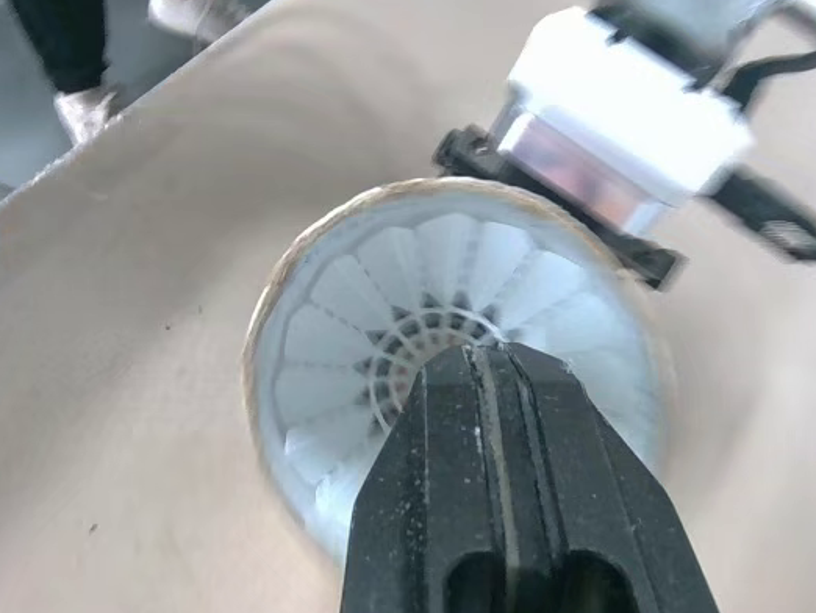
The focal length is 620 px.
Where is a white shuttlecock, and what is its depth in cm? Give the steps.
Pixel: (424, 266)
Opposite edges: (249, 408), (632, 291)
Size in the image = sqrt((632 - 249)^2 + (408 - 291)^2) = 400 px
Real size ≈ 7.4 cm
Depth = focal length * real size / size in the image = 620 * 7.4 / 400 = 11.5 cm
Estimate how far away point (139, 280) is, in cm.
23.9
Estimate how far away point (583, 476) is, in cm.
6.3
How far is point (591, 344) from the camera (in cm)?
11.5
